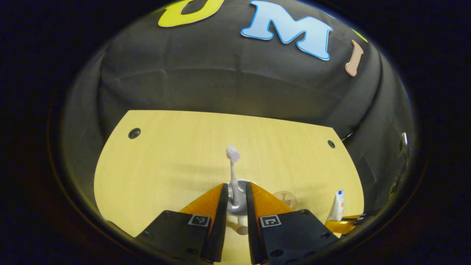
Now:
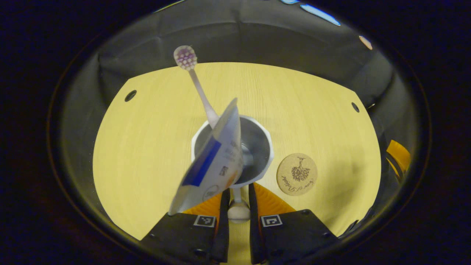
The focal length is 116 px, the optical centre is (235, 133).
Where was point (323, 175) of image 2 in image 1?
hidden
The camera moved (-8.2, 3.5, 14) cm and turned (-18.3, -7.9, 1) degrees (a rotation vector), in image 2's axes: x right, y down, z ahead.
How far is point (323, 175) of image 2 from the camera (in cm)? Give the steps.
In image 1: hidden, so can't triangulate
Estimated depth ≈ 17.6 cm
